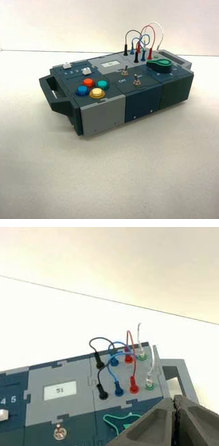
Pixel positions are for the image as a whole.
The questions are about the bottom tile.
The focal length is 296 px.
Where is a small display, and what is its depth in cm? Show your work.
Location: (59, 390)
Endpoints: (44, 394), (76, 386)
Size in pixels = sqrt((76 - 44)^2 + (394 - 386)^2) = 33 px
Real size: about 5.0 cm
Depth = focal length * real size / size in pixels = 296 * 5.0 / 33 = 44.8 cm
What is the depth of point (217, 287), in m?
0.558
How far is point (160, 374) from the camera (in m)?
0.447
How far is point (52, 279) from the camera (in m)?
0.719
